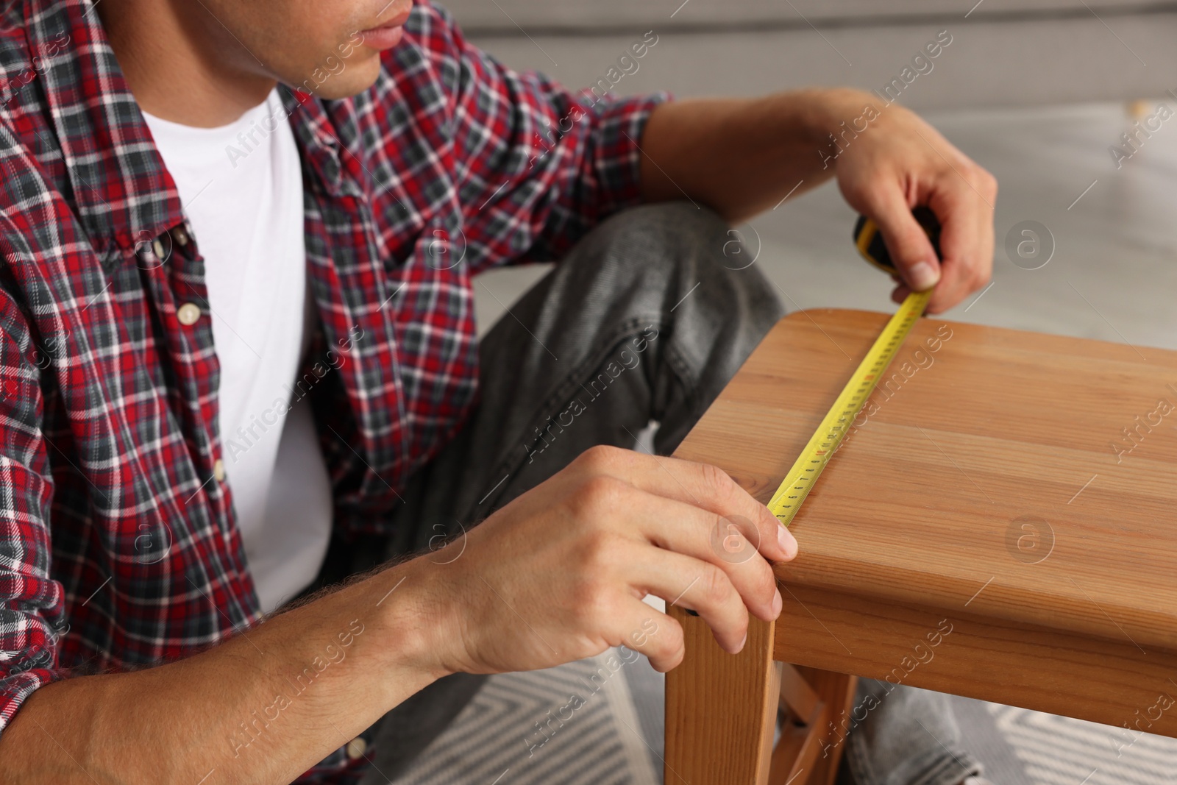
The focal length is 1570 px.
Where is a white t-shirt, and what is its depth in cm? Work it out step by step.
Position in the image: (257, 335)
Opposite edges: (232, 126), (292, 596)
Span in the image = sqrt((292 - 232)^2 + (596 - 126)^2) = 474 px
Actual span: about 36.3 cm
Distance = focal length * actual span / span in the image = 1570 * 36.3 / 474 = 120.2 cm
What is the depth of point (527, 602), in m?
0.840
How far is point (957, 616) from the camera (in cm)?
83.5
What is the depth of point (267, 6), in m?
1.072
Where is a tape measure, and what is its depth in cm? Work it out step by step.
Position in the image: (861, 374)
Opposite edges: (786, 525), (927, 210)
Span in the image = sqrt((927 - 786)^2 + (525 - 210)^2) = 345 px
Actual span: about 21.8 cm
Distance = focal length * actual span / span in the image = 1570 * 21.8 / 345 = 99.2 cm
